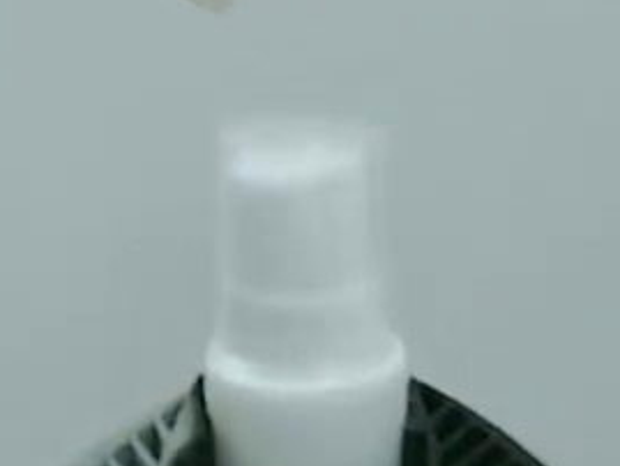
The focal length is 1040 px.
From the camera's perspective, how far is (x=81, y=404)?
52.8 centimetres

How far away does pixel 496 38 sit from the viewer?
533mm

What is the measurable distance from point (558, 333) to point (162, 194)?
0.237m

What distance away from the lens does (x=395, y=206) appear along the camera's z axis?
0.541m

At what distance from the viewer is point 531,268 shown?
1.866 ft

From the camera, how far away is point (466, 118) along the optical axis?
54.1cm

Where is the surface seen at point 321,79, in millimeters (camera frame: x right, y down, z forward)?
(6, -76, 516)

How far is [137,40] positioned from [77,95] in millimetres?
38

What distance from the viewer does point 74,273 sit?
50.5 centimetres

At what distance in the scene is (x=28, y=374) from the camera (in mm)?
512

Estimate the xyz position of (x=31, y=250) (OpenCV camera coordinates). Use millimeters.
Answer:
(-130, 8, 492)

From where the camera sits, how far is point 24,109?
47.3cm

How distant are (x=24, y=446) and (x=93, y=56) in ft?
0.641

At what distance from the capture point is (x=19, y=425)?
51.8 centimetres

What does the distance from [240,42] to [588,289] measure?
240mm

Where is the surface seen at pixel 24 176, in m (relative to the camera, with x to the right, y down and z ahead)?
(-0.130, -0.026, 0.481)

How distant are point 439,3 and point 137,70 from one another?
0.154 m
